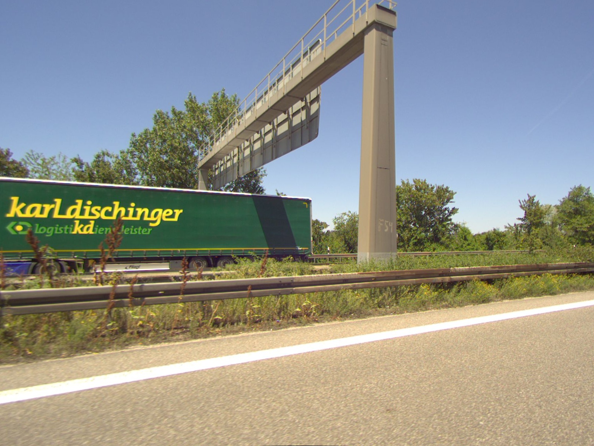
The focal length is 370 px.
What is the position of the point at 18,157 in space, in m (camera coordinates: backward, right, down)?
(-27.49, -20.54, -4.64)

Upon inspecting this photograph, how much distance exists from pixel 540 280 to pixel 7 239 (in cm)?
1883

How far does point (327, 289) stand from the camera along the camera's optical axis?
7.21 meters

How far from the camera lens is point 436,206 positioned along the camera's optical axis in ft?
141

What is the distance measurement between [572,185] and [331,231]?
52.4m

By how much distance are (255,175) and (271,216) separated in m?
12.6

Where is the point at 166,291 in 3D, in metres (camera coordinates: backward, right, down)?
(-5.42, -1.92, 0.97)

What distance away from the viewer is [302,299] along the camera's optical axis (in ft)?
21.1

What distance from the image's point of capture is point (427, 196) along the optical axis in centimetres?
3966

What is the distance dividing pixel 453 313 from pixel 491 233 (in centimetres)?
4533

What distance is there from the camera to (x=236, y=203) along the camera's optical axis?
64.0ft

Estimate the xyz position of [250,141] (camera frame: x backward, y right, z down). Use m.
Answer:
(-19.75, -2.52, -4.23)

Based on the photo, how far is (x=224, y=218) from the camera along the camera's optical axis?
1909 cm

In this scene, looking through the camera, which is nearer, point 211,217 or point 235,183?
point 211,217

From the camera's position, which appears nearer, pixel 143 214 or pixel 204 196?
pixel 143 214

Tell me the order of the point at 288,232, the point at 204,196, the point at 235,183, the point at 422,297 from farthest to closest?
the point at 235,183 → the point at 288,232 → the point at 204,196 → the point at 422,297

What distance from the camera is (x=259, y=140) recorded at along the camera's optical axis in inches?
721

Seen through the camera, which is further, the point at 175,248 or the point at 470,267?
the point at 175,248

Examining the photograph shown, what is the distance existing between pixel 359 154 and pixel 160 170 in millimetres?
20417

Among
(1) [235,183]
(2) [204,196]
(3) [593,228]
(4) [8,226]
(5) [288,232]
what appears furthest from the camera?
(3) [593,228]

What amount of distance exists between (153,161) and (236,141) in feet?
32.4

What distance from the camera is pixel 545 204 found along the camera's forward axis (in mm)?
54044

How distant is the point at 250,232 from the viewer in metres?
19.7
